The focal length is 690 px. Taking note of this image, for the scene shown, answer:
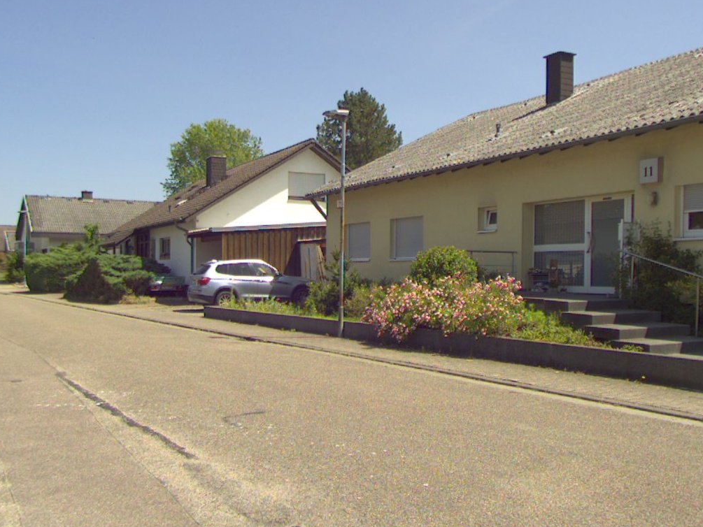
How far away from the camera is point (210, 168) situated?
35.0 meters

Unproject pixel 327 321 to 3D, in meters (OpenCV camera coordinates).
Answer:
(-0.58, 1.28, 15.71)

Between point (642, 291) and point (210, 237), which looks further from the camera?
point (210, 237)

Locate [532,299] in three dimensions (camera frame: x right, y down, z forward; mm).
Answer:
(3283, 642, 12967)

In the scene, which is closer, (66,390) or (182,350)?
(66,390)

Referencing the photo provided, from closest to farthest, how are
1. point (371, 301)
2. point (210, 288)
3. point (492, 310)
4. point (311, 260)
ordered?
point (492, 310) → point (371, 301) → point (210, 288) → point (311, 260)

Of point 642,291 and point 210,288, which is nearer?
point 642,291

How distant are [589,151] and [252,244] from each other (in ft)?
47.9

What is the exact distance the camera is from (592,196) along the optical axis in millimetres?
15400

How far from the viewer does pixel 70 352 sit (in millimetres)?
11088

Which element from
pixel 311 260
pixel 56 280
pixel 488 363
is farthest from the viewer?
pixel 56 280

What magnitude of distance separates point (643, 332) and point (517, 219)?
19.6 ft

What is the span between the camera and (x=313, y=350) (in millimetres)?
11987

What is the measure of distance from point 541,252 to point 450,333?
5011 millimetres

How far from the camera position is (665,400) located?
8.16 metres

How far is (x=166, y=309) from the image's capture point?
69.3 feet

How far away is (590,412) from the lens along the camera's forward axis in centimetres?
756

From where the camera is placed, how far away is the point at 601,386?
29.4 ft

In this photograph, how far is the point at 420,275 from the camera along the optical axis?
1399 cm

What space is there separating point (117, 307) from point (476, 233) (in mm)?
11718

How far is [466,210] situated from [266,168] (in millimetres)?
14193

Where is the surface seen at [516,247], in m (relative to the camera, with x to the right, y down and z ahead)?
(3.85, -0.36, 16.72)

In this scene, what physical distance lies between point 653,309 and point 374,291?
6.16 meters
